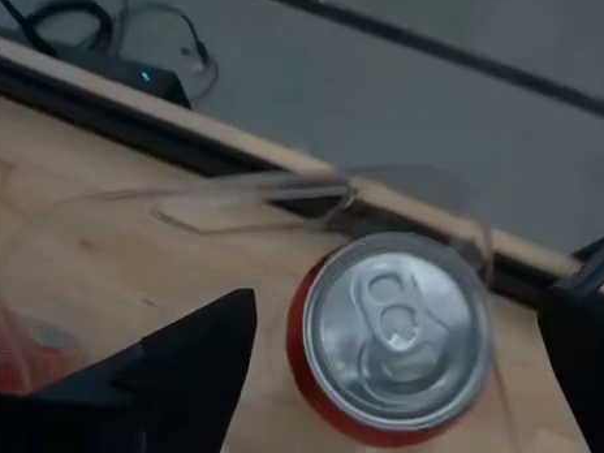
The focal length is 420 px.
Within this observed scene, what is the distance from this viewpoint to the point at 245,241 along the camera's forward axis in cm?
26.9

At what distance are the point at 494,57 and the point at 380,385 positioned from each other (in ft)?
4.66

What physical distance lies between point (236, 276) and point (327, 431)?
10.2 centimetres

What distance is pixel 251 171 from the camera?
10.93 inches

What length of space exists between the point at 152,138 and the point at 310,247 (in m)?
0.12

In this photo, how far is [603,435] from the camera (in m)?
0.07

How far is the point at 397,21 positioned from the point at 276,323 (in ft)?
4.41

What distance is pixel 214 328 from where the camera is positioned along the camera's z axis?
0.276 ft

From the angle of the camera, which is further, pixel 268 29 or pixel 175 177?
pixel 268 29

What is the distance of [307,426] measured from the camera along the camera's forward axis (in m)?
0.23

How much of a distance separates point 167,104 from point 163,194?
62 mm

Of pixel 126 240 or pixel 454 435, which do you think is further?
pixel 126 240

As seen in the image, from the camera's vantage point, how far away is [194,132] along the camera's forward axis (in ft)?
0.92

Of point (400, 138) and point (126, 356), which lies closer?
point (126, 356)

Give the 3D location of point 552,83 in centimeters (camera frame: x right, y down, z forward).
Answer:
(77.2, -44.1, 123.1)

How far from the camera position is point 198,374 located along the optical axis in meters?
0.08

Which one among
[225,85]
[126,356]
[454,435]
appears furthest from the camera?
[225,85]

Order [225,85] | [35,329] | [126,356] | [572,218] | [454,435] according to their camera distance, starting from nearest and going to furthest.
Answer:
1. [126,356]
2. [454,435]
3. [35,329]
4. [572,218]
5. [225,85]

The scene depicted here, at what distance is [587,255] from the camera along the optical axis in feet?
0.80

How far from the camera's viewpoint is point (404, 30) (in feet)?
4.35

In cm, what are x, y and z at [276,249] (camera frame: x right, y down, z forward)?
(-1.5, 1.4, 26.6)

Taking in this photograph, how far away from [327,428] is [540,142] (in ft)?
3.96

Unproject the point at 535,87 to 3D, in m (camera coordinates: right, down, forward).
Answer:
(0.715, -0.426, 1.230)
